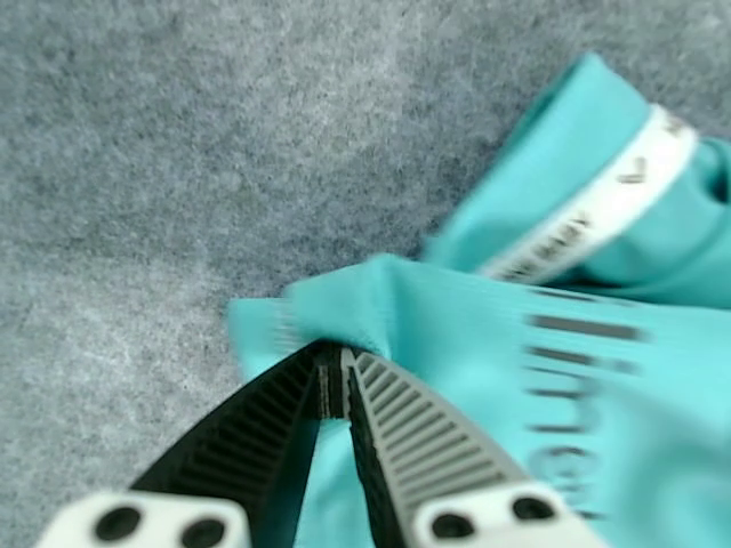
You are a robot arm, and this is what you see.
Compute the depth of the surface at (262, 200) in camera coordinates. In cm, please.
Roughly 12.8 centimeters.
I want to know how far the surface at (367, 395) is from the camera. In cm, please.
Looks like 10.2 centimeters.
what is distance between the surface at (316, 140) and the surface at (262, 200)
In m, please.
roughly 0.020 meters
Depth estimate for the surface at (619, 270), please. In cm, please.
It's about 11.4 centimeters away.
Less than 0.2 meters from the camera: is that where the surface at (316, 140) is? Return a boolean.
True
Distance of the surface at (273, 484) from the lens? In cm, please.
Its depth is about 8.3 centimeters.
